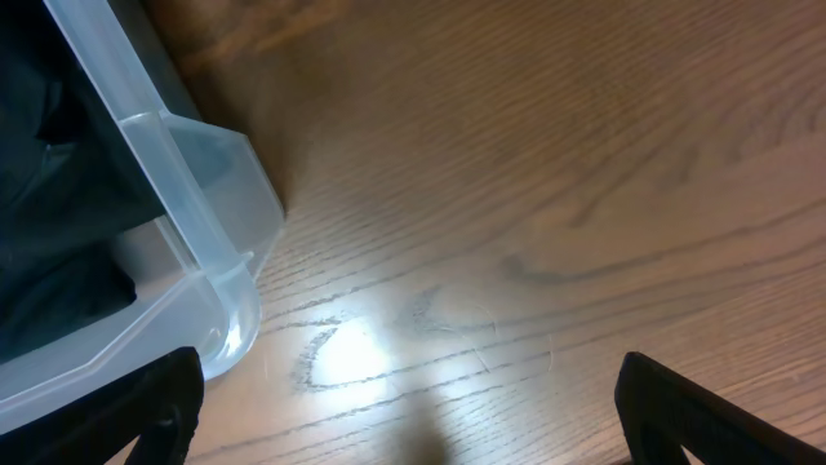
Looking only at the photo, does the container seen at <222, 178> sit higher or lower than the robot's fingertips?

higher

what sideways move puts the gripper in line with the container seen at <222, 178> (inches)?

left by 4.5

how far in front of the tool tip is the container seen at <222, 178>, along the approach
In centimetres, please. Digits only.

17.2

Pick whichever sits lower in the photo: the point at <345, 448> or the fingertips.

the point at <345, 448>

